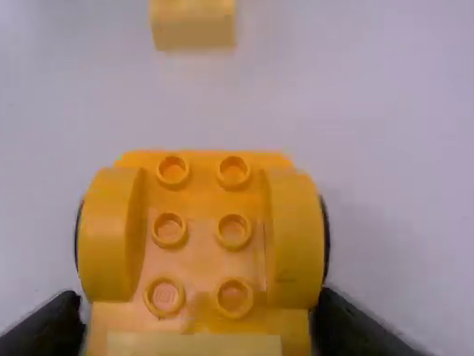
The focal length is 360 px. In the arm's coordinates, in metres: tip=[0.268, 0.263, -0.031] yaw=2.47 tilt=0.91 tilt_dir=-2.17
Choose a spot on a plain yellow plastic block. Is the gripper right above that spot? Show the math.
Plain yellow plastic block: at (191, 2)
Going straight down, the gripper lands at: (198, 309)
Gap right in the image ≈ 0.000 m
Gap up in the image ≈ 0.103 m
Image right, in the arm's axes = (cos(yaw), sin(yaw)) = (cos(2.47), sin(2.47)) = (-0.783, 0.622)
Image up, in the arm's axes = (-sin(yaw), cos(yaw)) = (-0.622, -0.783)
Move = gap right · image right + gap up · image up = 0.000 · (-0.783, 0.622) + 0.103 · (-0.622, -0.783) = (-0.064, -0.081) m
Goal = tip + move = (0.268, 0.263) + (-0.064, -0.081) = (0.204, 0.182) m
Distance to move = √((-0.064)² + (-0.081)²) = 0.103 m
Lined up (within 0.02 m)? 0.103 ≥ 0.02, so no
